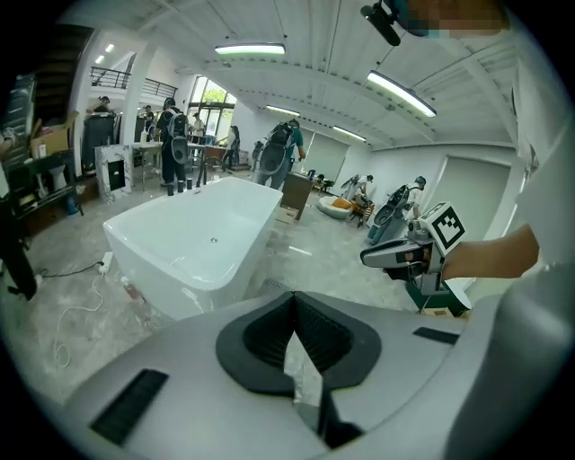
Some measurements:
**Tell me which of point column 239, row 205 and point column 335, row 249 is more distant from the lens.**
point column 335, row 249

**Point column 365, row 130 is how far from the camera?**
roughly 350 cm

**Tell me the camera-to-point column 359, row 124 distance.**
roughly 345 cm

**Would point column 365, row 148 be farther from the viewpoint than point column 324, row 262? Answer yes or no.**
yes

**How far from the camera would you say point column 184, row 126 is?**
roughly 159 cm

